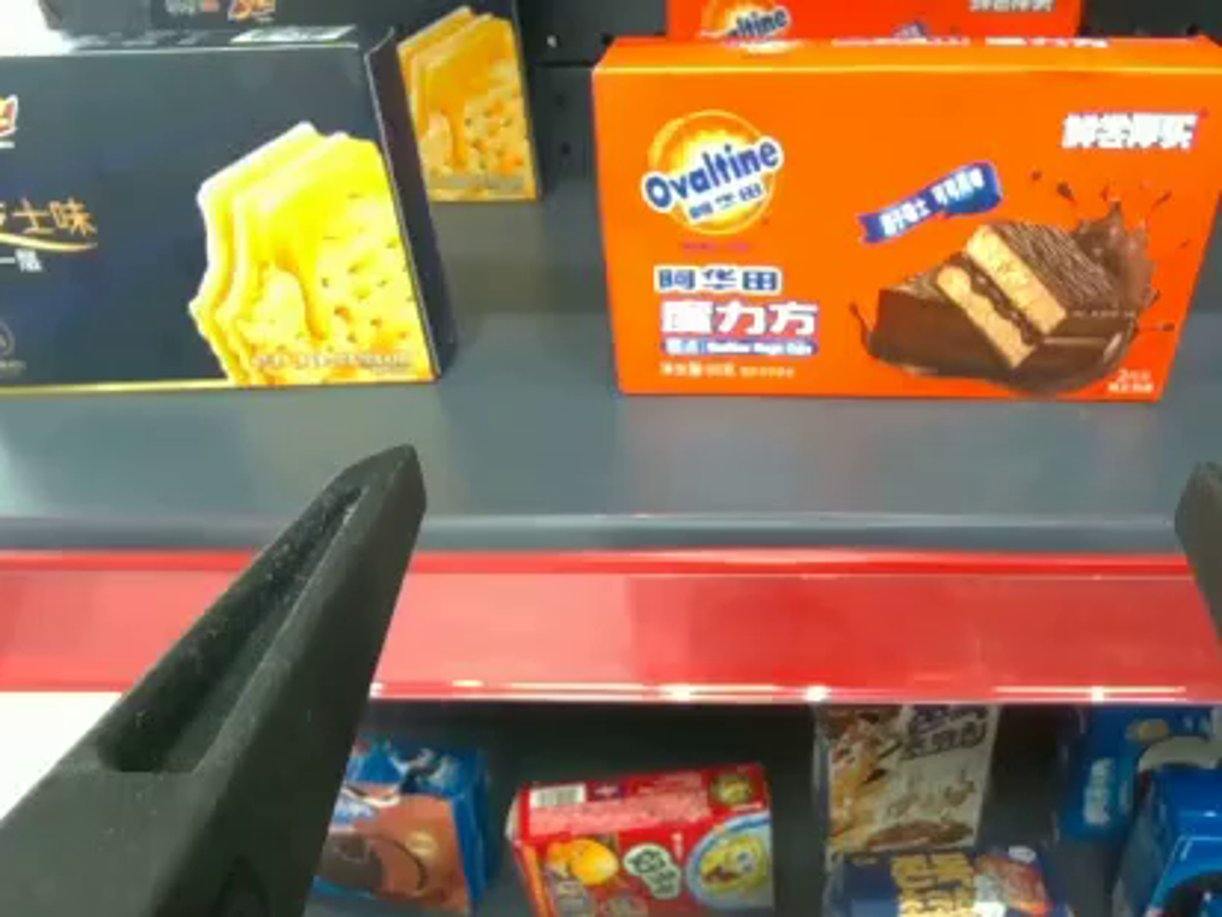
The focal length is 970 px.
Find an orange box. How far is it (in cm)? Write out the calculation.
Pixel: (906, 211)
Opposite edges: (602, 218), (1211, 218)
Size in the image = 1211 - 602 = 609 px
Actual size ≈ 16.8 cm
Depth = focal length × actual size / size in the image = 970 × 16.8 / 609 = 26.8 cm
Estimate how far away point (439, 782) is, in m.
0.474
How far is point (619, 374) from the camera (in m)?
0.302
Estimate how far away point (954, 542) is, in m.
0.249
